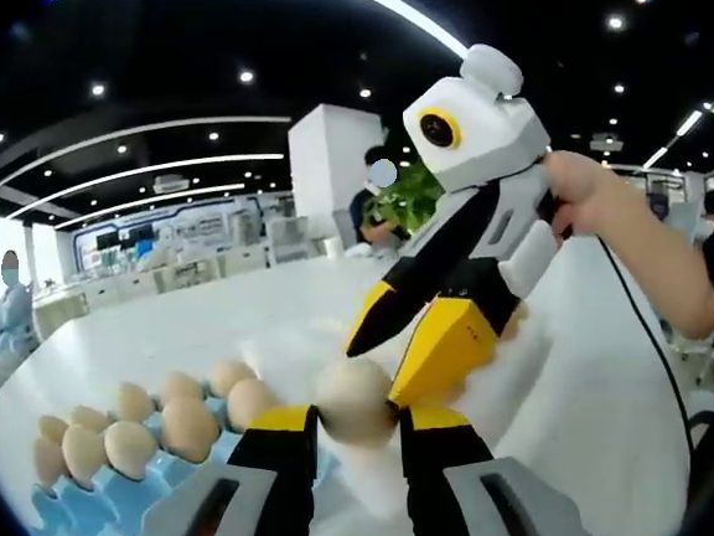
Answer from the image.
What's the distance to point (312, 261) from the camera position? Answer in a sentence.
I'd say 1072 mm.

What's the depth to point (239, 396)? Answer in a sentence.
Its depth is about 144 mm.

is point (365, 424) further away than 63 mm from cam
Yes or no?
yes

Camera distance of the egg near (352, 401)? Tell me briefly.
Approximately 105 mm.

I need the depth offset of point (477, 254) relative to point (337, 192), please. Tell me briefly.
Roughly -3293 mm.

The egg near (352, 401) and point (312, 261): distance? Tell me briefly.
Just about 987 mm.

